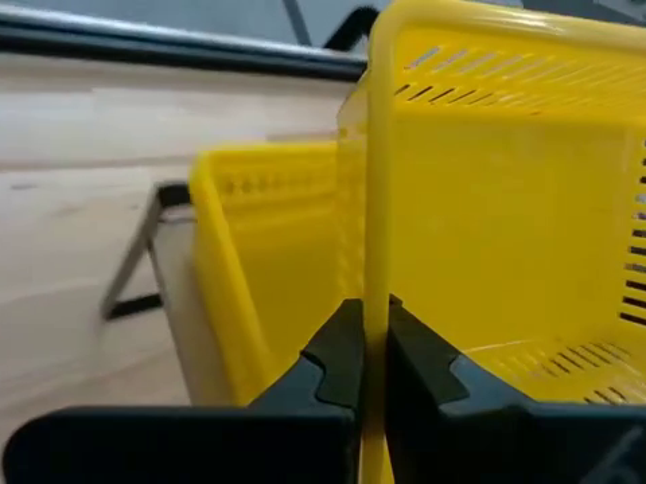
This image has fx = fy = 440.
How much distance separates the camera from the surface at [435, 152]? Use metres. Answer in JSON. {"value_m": 0.177}
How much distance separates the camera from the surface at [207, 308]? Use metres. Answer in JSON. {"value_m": 0.184}
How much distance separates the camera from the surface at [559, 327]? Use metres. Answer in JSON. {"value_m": 0.206}
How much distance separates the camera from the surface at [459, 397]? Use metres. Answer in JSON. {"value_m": 0.061}
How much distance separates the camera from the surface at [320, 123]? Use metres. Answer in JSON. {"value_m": 0.472}
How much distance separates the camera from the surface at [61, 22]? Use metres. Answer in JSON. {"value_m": 0.346}
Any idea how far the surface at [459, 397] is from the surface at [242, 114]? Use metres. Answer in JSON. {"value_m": 0.400}
